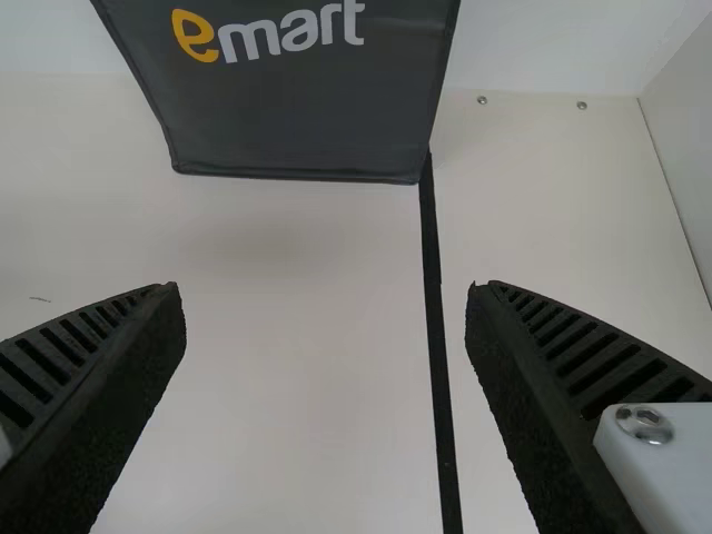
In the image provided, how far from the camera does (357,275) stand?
0.473m

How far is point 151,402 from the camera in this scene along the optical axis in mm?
133

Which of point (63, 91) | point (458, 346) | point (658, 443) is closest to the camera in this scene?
point (658, 443)

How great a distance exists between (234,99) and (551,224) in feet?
1.241

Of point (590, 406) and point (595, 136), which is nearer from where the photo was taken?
point (590, 406)

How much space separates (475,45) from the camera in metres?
0.539

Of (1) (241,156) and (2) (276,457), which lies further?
(1) (241,156)

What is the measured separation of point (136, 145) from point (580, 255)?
0.543 m

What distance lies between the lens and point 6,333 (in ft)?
1.398

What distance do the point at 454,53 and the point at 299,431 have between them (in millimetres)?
479

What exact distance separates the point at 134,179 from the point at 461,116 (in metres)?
0.418

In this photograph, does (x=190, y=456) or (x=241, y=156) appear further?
(x=241, y=156)

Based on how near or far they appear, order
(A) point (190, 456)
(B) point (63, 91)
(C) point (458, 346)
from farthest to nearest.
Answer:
(B) point (63, 91)
(C) point (458, 346)
(A) point (190, 456)

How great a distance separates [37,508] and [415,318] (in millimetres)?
392

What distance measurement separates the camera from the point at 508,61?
1.845ft

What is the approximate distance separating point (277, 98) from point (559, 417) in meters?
0.390

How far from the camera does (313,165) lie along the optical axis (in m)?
0.500

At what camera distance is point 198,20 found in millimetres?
341

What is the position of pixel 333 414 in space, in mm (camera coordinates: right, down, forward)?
(-22, 139, 411)

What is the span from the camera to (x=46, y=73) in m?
0.569

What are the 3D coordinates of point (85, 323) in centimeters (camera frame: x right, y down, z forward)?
(-7.8, 1.6, 12.4)

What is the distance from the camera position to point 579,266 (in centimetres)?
49.6

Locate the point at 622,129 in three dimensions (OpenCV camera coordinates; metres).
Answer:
(0.364, -0.188, 0.593)
